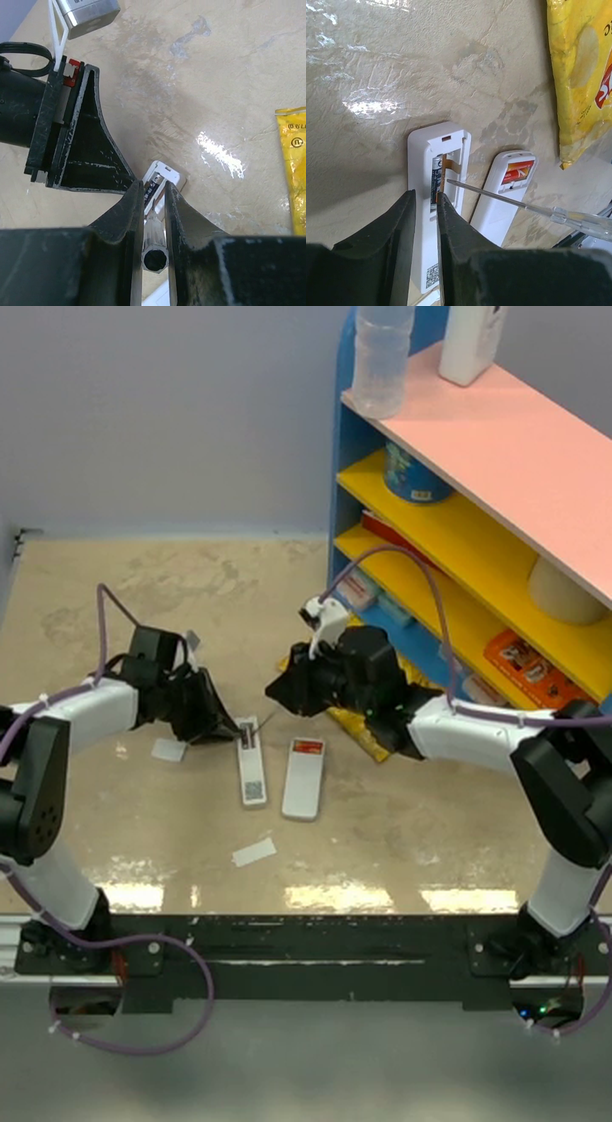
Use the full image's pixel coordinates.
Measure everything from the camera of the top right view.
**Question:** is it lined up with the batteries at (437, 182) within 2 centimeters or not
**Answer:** yes

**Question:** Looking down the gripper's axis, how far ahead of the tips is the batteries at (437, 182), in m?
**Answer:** 0.009 meters

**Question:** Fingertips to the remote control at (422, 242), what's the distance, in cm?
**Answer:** 3.9 centimeters

